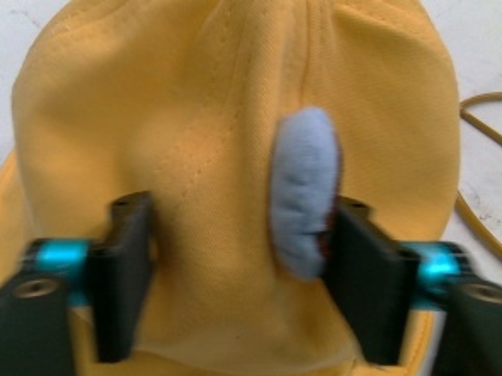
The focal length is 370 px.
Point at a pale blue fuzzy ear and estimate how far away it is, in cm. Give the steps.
Pixel: (303, 191)
Opposite edges: (300, 277), (308, 107)
Size in the image = √((308 − 300)² + (277 − 107)²) = 170 px
Physical size ≈ 3.9 cm
Distance = focal length × physical size ÷ size in the image = 370 × 3.9 ÷ 170 = 8.5 cm
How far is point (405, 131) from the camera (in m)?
0.096
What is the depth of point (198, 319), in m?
0.087
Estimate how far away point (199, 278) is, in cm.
8.6
